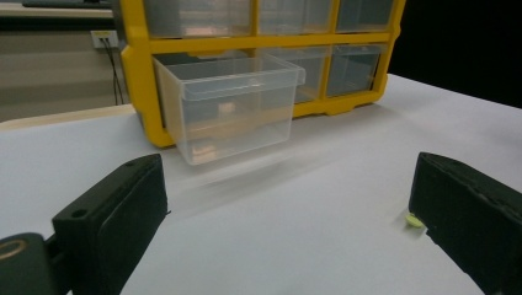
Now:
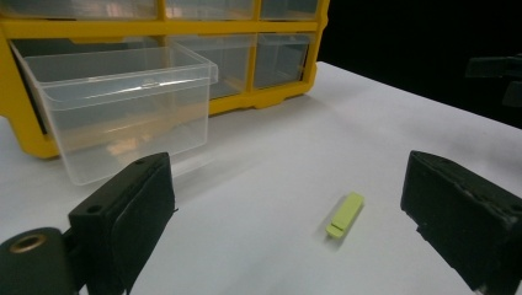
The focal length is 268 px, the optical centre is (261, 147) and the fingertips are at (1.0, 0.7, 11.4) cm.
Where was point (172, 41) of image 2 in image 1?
[262, 52]
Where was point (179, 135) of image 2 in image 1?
[263, 133]
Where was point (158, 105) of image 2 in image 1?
[244, 108]
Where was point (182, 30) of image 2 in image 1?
[270, 43]
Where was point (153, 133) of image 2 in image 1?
[239, 131]
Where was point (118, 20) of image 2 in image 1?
[222, 37]
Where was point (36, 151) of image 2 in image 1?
[157, 141]
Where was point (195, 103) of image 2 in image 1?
[278, 107]
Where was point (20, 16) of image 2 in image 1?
[159, 37]
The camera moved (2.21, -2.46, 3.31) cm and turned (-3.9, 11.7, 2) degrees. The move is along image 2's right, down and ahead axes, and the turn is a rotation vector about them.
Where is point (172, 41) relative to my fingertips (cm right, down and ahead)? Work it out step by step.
Same point in image 1: (262, 52)
Lens distortion: small
Without the rotation = (262, 52) rotated by (3.9, -11.7, -2) degrees = (202, 30)
Disparity in x = 202 - 172 = 30 px
Pixels from centre = 202 - 261 = -59 px
Depth = (focal length · move right - pixels from centre · move ahead) / disparity = (268 · 2.21 - (-59) · 3.31) / 30 = (592.28 - (-195.29)) / 30 = 787.57 / 30 = 26.3 cm
Right of the camera = (x - centre x) · depth / focal length = (172 - 261) · 26.3 / 268 = -8.7 cm
Down from the camera = (y - centre y) · depth / focal length = (41 - 147) · 26.3 / 268 = -10.4 cm
From the fingertips = (right, down, depth) - fingertips = (-8.7, -10.4, 26.3) - (1.0, 0.7, 11.4) = (-9.7, -11.1, 14.9) cm
Would closing now pinch that exact spot? no
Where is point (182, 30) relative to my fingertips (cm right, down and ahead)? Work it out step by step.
Same point in image 1: (270, 43)
Lens distortion: small
Without the rotation = (270, 43) rotated by (3.9, -11.7, -2) degrees = (210, 20)
Disparity in x = 210 - 182 = 28 px
Pixels from centre = 210 - 261 = -51 px
Depth = (focal length · move right - pixels from centre · move ahead) / disparity = (268 · 2.21 - (-51) · 3.31) / 28 = (592.28 - (-168.81)) / 28 = 761.09 / 28 = 27.2 cm
Right of the camera = (x - centre x) · depth / focal length = (182 - 261) · 27.2 / 268 = -8.0 cm
Down from the camera = (y - centre y) · depth / focal length = (30 - 147) · 27.2 / 268 = -11.9 cm
From the fingertips = (right, down, depth) - fingertips = (-8.0, -11.9, 27.2) - (1.0, 0.7, 11.4) = (-9.0, -12.6, 15.8) cm
Would closing now pinch that exact spot? no
